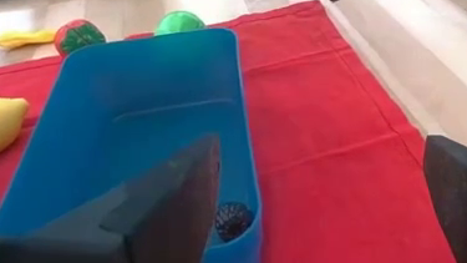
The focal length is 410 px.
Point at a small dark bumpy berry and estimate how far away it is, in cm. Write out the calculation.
Location: (234, 216)
Edges: (218, 232), (244, 206)
Span in the image = √((244 - 218)² + (232 - 206)²) = 37 px
True span ≈ 2.2 cm
Depth = focal length × true span / span in the image = 410 × 2.2 / 37 = 24.4 cm
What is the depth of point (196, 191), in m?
0.085
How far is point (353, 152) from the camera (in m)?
0.295
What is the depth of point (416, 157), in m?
0.287
